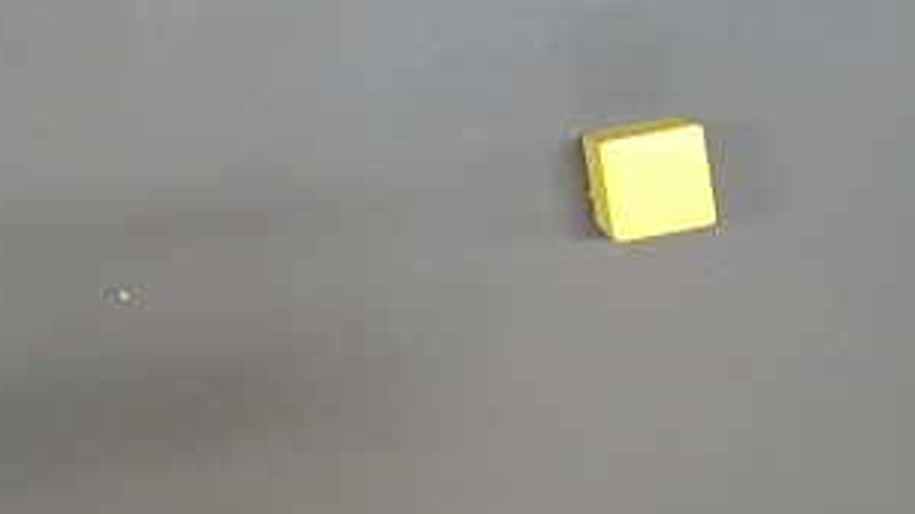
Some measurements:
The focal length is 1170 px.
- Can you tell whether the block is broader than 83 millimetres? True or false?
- False
